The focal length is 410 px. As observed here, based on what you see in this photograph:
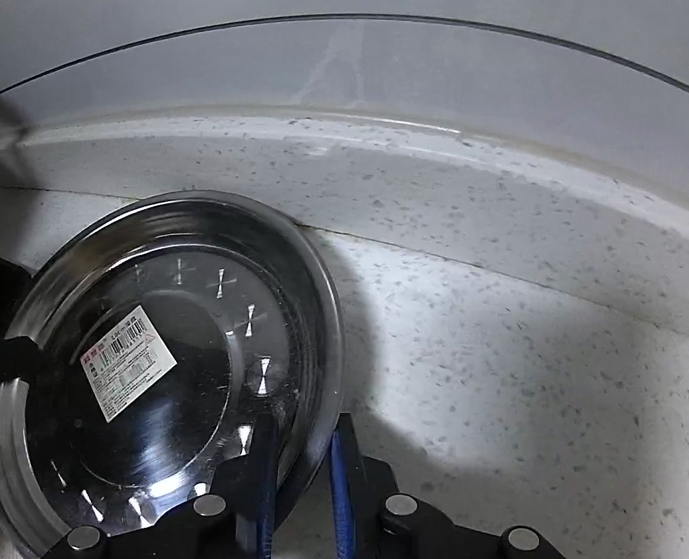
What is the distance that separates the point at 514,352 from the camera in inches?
4.77

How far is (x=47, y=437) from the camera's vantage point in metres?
0.11

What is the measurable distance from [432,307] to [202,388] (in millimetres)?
79

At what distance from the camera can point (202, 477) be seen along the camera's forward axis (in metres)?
0.10

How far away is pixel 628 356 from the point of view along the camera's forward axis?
116 mm

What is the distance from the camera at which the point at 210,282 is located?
144mm

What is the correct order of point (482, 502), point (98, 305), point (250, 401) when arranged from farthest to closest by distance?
point (98, 305), point (250, 401), point (482, 502)

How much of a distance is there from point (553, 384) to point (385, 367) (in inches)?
2.14

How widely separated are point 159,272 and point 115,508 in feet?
0.30

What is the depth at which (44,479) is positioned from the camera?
0.10m

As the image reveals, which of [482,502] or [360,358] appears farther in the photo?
[360,358]

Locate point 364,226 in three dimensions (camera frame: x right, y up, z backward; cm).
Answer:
(0.8, 2.0, -15.2)

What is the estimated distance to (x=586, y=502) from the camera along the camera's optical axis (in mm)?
87

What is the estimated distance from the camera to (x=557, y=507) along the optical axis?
0.288ft

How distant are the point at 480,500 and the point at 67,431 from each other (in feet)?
0.46

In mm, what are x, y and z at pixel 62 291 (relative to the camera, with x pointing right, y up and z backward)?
(-124, -2, -150)

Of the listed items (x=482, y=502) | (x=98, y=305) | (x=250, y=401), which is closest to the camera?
(x=482, y=502)

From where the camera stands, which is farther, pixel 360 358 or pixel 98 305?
pixel 98 305

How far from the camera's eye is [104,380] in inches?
4.87

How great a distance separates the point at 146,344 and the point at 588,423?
0.490 ft

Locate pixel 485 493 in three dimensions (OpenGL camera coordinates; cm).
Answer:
(3.9, -5.5, -9.3)

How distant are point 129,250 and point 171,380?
2.85 inches
